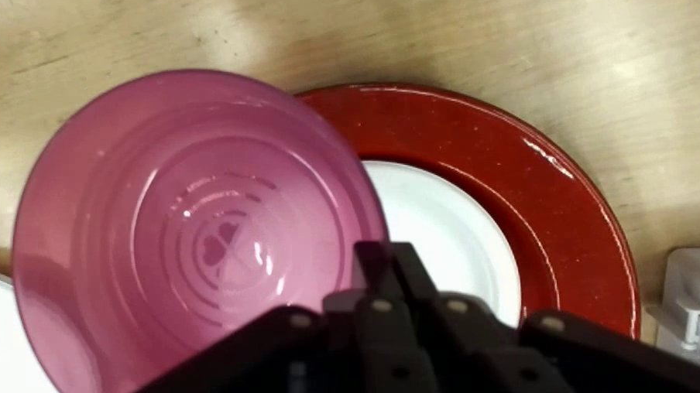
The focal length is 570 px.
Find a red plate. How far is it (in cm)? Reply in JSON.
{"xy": [425, 128], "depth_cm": 26.1}
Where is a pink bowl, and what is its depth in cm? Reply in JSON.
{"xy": [197, 210], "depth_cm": 19.5}
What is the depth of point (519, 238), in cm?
27.5
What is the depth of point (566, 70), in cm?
26.5
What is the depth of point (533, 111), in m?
0.271
